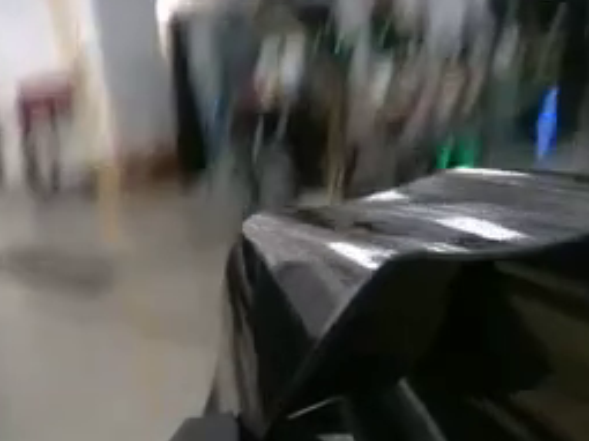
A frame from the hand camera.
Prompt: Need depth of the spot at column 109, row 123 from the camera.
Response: about 5.30 metres

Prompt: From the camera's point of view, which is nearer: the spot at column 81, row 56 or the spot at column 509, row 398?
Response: the spot at column 509, row 398

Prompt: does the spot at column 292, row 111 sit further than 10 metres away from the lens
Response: no

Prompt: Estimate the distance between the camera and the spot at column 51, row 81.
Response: about 5.13 metres

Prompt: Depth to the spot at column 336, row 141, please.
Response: about 4.79 metres

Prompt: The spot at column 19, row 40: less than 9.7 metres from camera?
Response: yes

